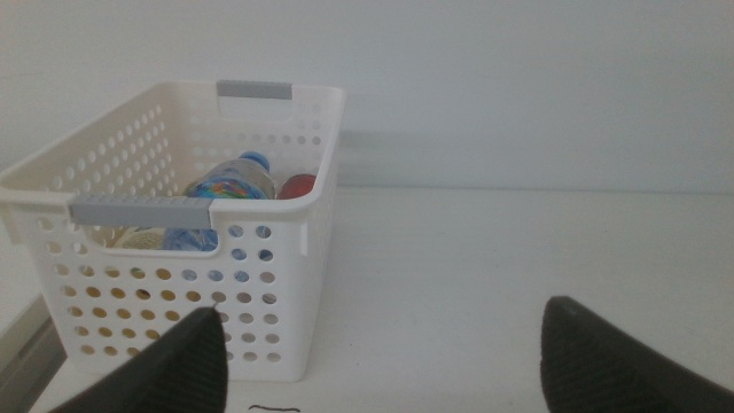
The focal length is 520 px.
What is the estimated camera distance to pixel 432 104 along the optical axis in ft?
2.00

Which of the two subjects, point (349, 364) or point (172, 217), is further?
point (349, 364)

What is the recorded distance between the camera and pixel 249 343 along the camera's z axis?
33.4cm

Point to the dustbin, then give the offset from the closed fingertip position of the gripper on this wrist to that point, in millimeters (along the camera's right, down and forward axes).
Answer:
(276, 299), offset (-58, 25, 194)

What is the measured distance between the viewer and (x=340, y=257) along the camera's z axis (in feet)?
1.71

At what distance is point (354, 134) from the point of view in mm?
624

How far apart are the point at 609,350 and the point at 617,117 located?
605 millimetres

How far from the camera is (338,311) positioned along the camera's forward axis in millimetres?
441

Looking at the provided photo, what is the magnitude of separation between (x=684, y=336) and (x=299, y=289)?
0.32 metres

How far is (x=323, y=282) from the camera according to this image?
1.572ft

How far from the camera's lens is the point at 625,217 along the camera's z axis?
0.62 m

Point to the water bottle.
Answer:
(231, 185)

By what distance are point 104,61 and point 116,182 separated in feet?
0.73

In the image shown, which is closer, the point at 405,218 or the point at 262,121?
the point at 262,121

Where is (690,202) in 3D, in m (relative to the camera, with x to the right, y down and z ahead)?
(0.408, -0.005, 0.657)

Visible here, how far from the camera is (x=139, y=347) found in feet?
1.13

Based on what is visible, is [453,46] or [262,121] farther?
[453,46]

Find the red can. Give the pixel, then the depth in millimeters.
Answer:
(296, 185), 513 millimeters

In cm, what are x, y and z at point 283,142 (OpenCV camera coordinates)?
(-8.3, -6.5, 52.4)

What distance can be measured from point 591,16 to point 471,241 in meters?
0.28
